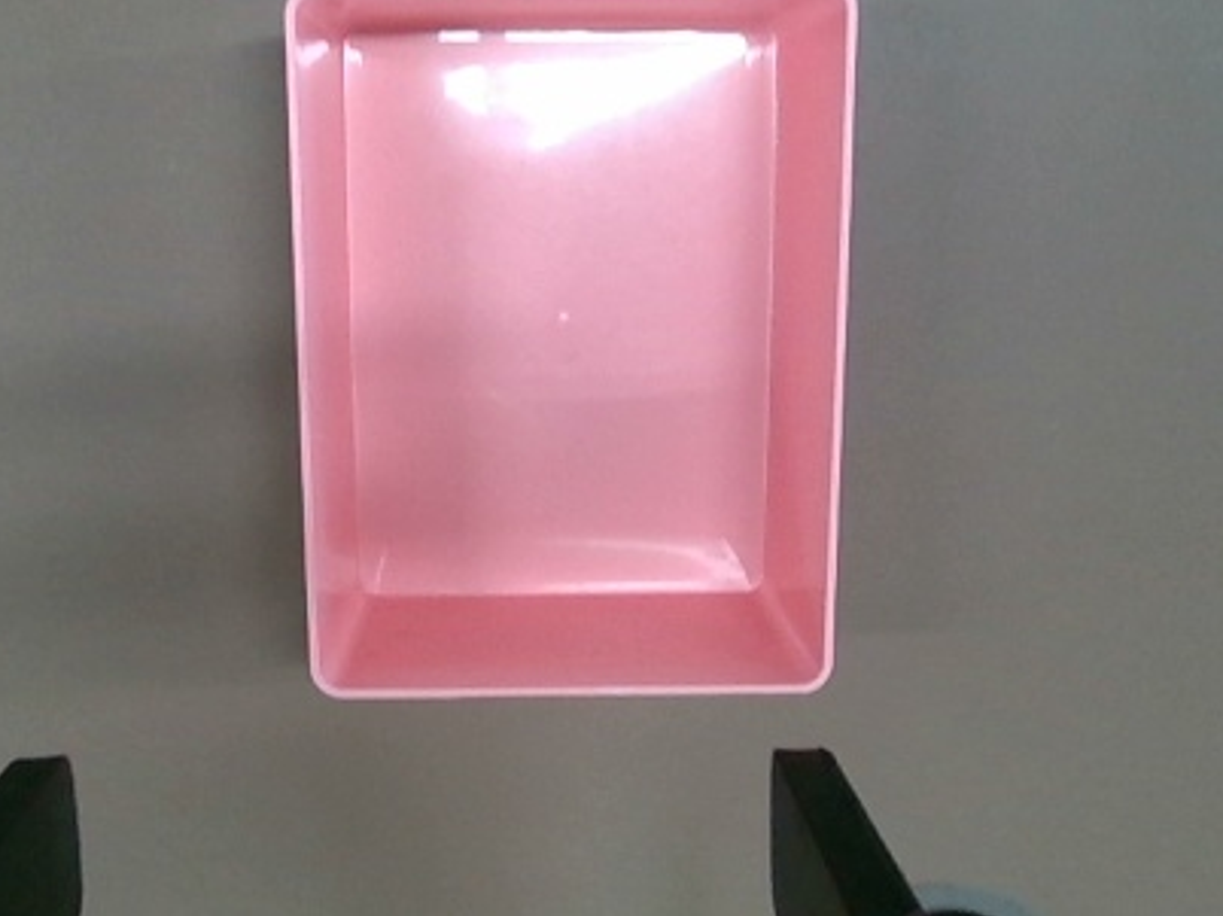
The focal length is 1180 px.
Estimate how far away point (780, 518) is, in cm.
61.0
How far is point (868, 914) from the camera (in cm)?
11.4
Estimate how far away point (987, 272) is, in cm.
60.8
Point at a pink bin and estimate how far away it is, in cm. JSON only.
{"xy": [573, 184], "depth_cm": 60.2}
